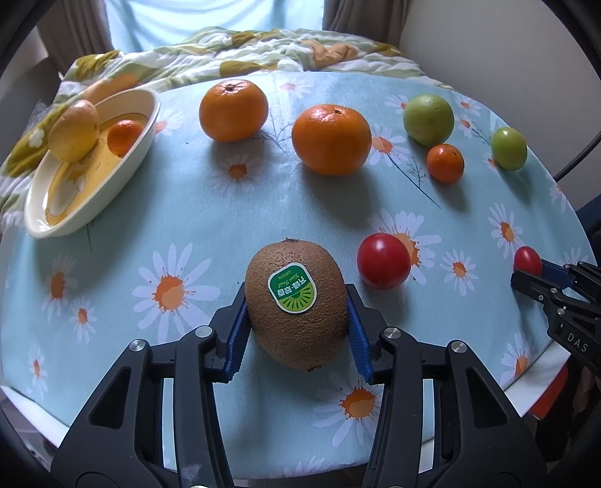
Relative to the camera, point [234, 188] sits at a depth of 16 cm.
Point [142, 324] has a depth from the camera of 11 cm.
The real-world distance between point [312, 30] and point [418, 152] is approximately 115 cm.
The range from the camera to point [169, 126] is 20 cm.
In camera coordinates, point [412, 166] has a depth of 18 cm.
